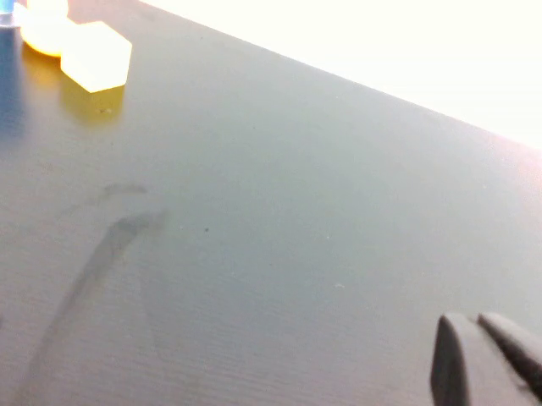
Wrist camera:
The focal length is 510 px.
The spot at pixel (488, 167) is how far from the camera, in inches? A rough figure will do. 21 in.
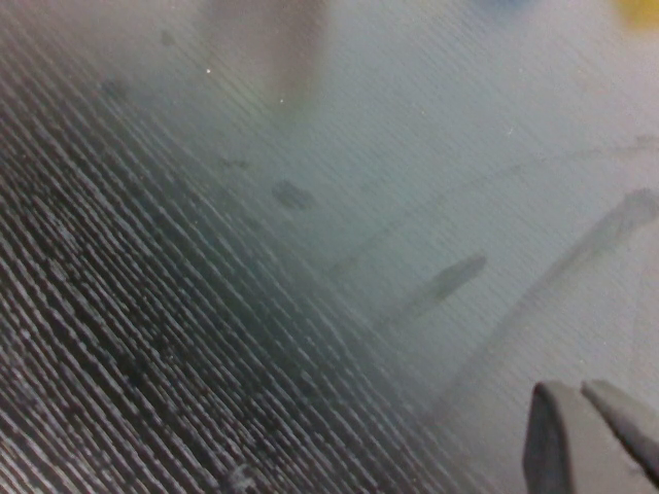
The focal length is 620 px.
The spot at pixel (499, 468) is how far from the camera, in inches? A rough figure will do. 8 in.
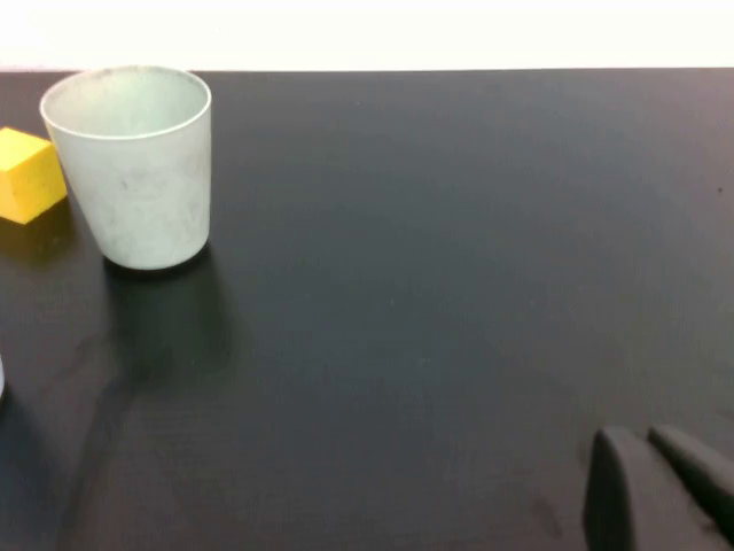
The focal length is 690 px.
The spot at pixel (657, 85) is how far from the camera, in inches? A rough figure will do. 23 in.
